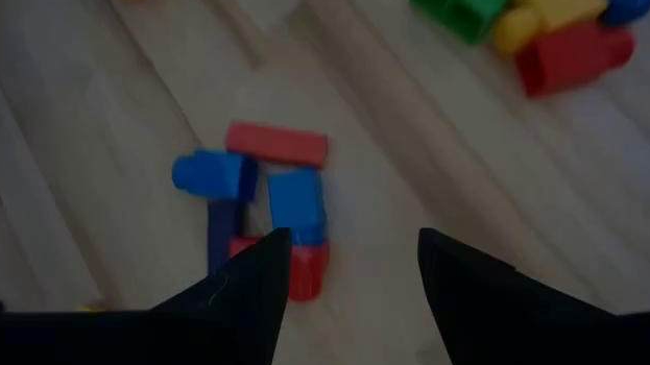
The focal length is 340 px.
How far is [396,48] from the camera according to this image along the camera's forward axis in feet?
0.86

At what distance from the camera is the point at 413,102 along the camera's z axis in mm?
255

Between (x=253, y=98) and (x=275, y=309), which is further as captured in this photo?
(x=253, y=98)

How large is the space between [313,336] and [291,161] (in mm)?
128

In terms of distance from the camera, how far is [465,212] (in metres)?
0.24

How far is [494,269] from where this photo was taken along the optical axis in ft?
0.25

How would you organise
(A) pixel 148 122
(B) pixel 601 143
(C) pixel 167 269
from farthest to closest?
(A) pixel 148 122 → (C) pixel 167 269 → (B) pixel 601 143

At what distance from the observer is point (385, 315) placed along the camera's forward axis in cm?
23.7

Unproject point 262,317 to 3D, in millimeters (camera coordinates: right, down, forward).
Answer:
(-14, 30, 74)

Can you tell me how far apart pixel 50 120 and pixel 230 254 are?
0.22 m

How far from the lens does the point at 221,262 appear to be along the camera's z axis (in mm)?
247

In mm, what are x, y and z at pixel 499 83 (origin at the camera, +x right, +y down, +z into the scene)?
(127, -72, 246)

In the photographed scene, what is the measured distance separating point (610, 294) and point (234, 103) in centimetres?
29.9

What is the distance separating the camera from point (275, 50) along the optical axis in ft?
0.92

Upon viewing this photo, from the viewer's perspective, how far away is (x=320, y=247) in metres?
0.22

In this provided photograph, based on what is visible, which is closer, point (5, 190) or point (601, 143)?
point (601, 143)

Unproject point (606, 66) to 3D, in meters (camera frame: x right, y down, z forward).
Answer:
(0.176, -0.073, 0.210)

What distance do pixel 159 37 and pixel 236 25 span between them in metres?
0.07

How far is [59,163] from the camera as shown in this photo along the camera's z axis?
0.30 m

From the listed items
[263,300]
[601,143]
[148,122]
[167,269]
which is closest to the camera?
[263,300]

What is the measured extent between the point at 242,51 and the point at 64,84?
17.5 cm

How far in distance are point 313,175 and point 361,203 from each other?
4.5cm
